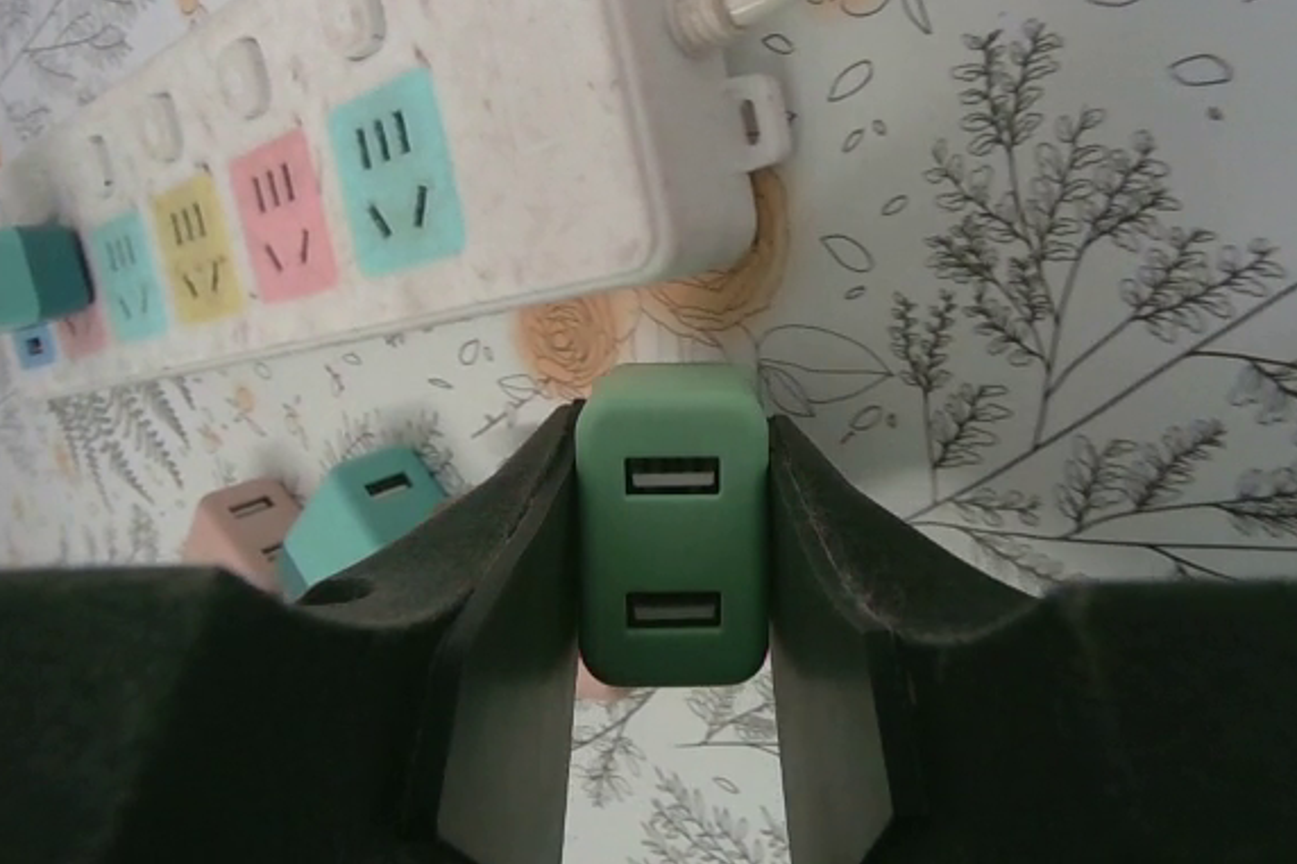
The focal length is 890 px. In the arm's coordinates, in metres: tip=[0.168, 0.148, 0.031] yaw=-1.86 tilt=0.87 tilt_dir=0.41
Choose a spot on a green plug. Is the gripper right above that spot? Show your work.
Green plug: pixel (674, 529)
Where the gripper would land: (751, 398)
Offset right in the image ≈ 0.018 m (measured parallel to the ground, though from here the point appears left of the landing spot)
Offset up in the image ≈ -0.002 m
Image right, in the arm's axes = (cos(yaw), sin(yaw)) = (cos(-1.86), sin(-1.86)) = (-0.285, -0.958)
Image up, in the arm's axes = (-sin(yaw), cos(yaw)) = (0.958, -0.285)
Move = offset right × image right + offset up × image up = 0.018 × (-0.285, -0.958) + (-0.002) × (0.958, -0.285) = (-0.007, -0.017) m
Target = tip + move = (0.168, 0.148) + (-0.007, -0.017) = (0.161, 0.131) m
Length of the move = √((-0.007)² + (-0.017)²) = 0.018 m
Lined up (within 0.02 m)? 0.018 < 0.02, so yes
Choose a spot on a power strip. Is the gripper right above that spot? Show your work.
Power strip: pixel (527, 73)
Where the gripper would land: (751, 398)
Offset right in the image ≈ -0.023 m
Offset up in the image ≈ 0.058 m
Image right, in the arm's axes = (cos(yaw), sin(yaw)) = (cos(-1.86), sin(-1.86)) = (-0.285, -0.958)
Image up, in the arm's axes = (-sin(yaw), cos(yaw)) = (0.958, -0.285)
Move = offset right × image right + offset up × image up = -0.023 × (-0.285, -0.958) + 0.058 × (0.958, -0.285) = (0.062, 0.006) m
Target = tip + move = (0.168, 0.148) + (0.062, 0.006) = (0.230, 0.154) m
Length of the move = √(0.062² + 0.006²) = 0.062 m
Lined up (within 0.02 m)? 0.062 ≥ 0.02, so no
